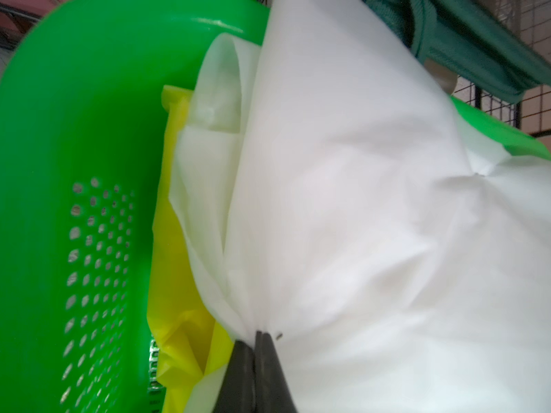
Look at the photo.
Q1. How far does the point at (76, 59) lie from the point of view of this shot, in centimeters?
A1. 7.1 cm

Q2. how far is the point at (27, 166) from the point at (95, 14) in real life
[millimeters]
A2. 50 mm

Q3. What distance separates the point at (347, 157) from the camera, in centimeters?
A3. 10.4 cm

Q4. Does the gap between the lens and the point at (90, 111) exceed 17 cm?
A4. no

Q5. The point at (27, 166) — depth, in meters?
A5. 0.066 m

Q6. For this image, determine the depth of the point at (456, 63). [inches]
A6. 5.4 in

